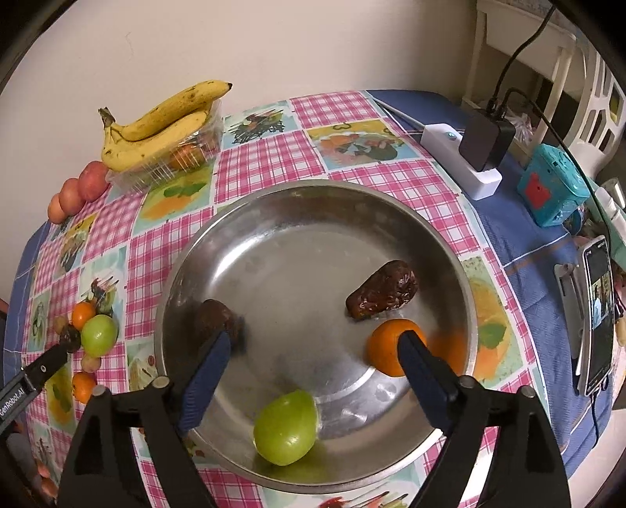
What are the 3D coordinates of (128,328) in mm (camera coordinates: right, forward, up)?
(-188, 188, -61)

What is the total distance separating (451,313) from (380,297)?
0.055 metres

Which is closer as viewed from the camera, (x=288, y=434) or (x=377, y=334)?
(x=288, y=434)

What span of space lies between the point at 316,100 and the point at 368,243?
0.297 metres

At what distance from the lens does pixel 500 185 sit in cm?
22.6

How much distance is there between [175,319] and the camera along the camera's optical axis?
6.41 inches

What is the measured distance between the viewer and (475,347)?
12.4 centimetres

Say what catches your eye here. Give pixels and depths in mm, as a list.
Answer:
- steel bowl (297, 219): 209 mm

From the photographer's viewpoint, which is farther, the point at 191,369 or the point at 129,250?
the point at 129,250

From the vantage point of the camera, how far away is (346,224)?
0.204 meters

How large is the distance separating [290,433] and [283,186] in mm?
186

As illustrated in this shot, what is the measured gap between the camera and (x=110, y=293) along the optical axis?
0.684ft

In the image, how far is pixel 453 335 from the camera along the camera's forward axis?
14.2 centimetres

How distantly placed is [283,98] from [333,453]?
490 mm

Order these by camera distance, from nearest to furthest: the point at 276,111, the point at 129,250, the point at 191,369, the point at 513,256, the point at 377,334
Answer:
the point at 191,369 → the point at 377,334 → the point at 513,256 → the point at 129,250 → the point at 276,111

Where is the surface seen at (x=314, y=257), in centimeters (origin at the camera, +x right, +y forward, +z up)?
(0.2, 20.1, 0.9)

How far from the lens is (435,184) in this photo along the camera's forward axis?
218mm

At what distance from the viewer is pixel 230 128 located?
329 millimetres
